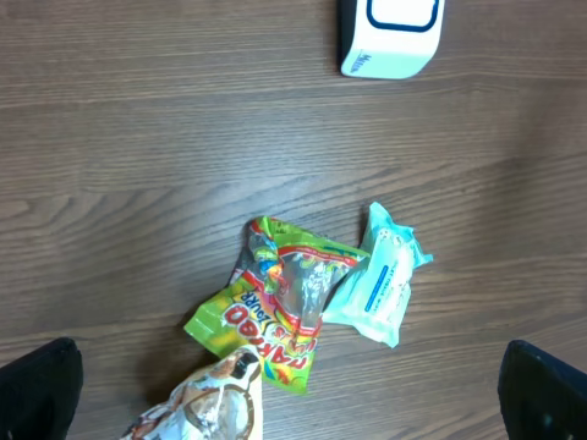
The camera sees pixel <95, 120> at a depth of 381 mm.
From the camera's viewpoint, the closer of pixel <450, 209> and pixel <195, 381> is pixel <195, 381>.
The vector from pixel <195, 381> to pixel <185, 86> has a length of 283 mm.
